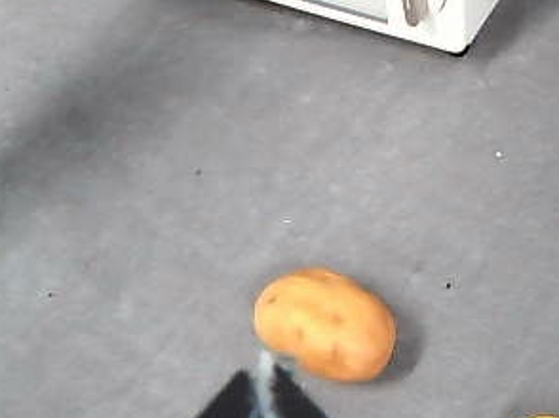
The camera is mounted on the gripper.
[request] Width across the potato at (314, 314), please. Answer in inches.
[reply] 2.4
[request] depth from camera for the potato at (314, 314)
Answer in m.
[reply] 0.509
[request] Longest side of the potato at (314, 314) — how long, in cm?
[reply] 8.7
